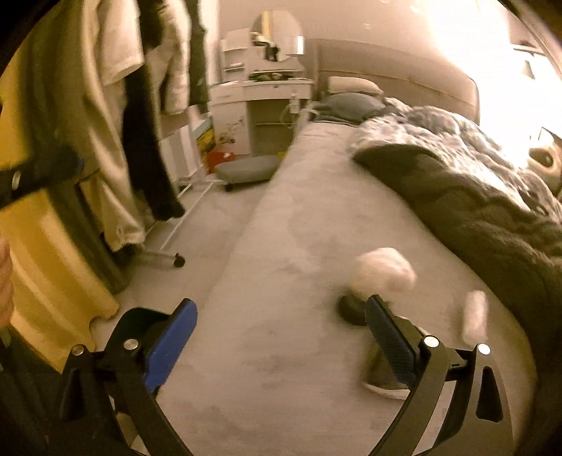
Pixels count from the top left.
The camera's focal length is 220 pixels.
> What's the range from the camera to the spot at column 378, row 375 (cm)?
13.6 cm from the camera.
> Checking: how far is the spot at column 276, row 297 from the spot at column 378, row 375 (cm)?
I'd say 13.0 cm.
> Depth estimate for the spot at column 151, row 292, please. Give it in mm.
It's 736 mm away.
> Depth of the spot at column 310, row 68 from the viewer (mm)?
Looks like 1254 mm.
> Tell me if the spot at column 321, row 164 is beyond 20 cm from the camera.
yep
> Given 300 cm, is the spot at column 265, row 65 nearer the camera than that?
yep
